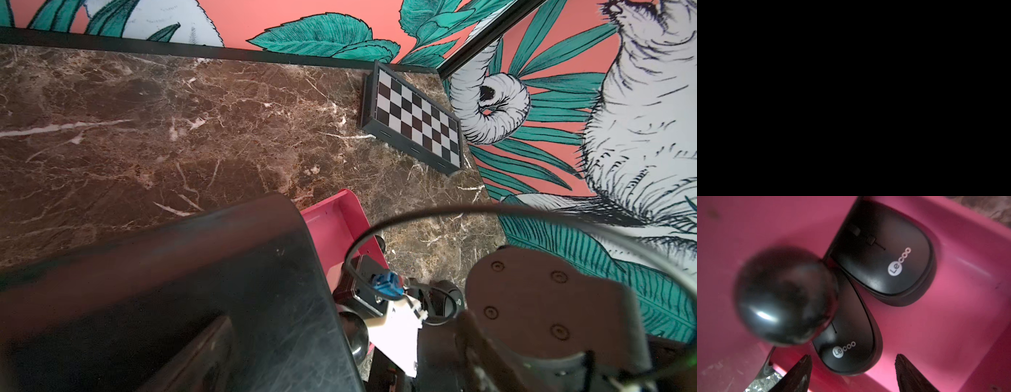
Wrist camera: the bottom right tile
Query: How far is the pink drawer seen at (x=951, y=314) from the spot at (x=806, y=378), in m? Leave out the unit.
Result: 0.144
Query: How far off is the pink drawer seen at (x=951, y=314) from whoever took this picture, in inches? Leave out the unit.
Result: 4.3
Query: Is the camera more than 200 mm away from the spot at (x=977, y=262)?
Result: No.
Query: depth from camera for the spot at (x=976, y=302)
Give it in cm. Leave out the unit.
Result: 10.6
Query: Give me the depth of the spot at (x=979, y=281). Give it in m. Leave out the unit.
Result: 0.105
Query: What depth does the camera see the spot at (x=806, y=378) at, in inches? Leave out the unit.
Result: 3.3
